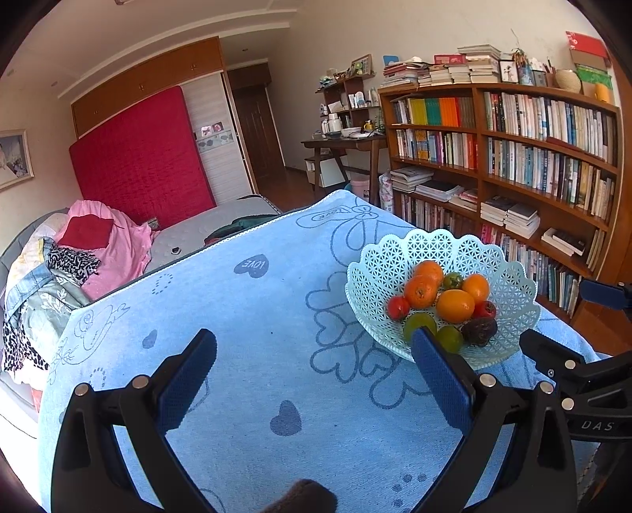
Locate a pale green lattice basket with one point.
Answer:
(509,276)

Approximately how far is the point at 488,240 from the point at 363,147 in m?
1.110

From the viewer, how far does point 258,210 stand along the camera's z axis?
1799 millimetres

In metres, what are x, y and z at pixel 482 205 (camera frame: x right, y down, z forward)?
(0.961, -0.313, 1.120)

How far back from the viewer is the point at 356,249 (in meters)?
0.395

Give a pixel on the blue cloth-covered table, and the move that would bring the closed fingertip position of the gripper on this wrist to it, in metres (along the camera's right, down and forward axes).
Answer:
(257, 315), offset (-0.076, 0.040, 0.188)

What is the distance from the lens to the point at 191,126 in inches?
103.13

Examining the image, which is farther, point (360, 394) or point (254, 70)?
point (254, 70)

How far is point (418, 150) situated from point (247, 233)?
1.500 metres

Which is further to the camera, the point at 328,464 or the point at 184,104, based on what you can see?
the point at 184,104

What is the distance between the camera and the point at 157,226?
8.438 feet

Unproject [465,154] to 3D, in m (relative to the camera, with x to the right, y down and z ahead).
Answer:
(0.917, -0.641, 1.156)

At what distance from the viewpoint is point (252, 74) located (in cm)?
376.7

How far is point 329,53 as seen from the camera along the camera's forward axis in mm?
2073

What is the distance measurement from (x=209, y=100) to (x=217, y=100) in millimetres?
110

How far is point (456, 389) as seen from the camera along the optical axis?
2.53 inches

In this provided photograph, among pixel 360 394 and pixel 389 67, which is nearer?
pixel 360 394

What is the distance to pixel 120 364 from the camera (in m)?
0.259

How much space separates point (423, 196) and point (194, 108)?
117.84 inches
